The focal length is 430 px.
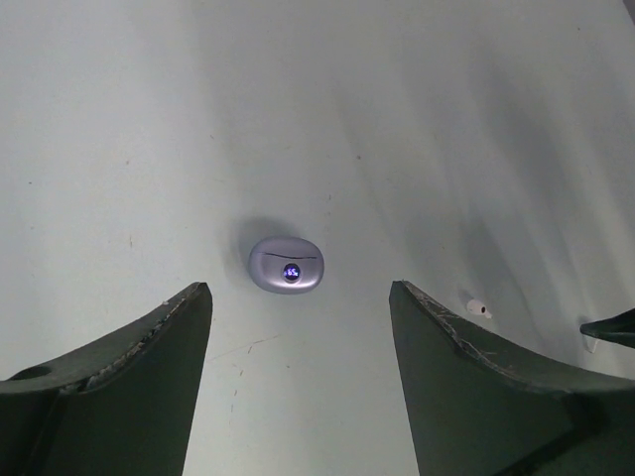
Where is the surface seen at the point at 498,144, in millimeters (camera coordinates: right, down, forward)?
(213, -111, 509)

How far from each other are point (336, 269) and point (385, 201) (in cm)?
9.0

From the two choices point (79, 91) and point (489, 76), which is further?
point (489, 76)

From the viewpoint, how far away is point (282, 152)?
400 mm

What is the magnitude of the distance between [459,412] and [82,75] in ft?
1.273

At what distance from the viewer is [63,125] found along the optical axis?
33.3 centimetres

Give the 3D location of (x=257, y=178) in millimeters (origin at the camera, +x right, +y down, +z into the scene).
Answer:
(-55, -53, 384)

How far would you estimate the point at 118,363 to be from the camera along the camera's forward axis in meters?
0.079

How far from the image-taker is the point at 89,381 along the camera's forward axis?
67 millimetres

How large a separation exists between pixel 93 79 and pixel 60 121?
4.7cm

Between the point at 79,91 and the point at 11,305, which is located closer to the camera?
the point at 11,305

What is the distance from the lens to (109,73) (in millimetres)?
358

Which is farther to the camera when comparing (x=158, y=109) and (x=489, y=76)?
(x=489, y=76)

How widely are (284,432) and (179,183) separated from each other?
22.0 centimetres

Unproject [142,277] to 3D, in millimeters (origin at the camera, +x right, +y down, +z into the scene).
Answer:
(-136, 30, 327)

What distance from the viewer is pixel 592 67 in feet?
2.040

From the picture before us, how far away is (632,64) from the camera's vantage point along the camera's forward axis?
0.663 m

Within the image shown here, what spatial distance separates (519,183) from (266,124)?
0.306 metres

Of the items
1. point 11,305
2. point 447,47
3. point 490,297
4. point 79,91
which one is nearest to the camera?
point 11,305

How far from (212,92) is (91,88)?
0.332ft

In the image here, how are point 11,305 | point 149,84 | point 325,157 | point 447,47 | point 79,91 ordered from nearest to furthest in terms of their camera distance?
point 11,305
point 79,91
point 149,84
point 325,157
point 447,47

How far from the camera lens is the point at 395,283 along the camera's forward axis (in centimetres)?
15.7

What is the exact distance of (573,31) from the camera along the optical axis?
2.069 ft
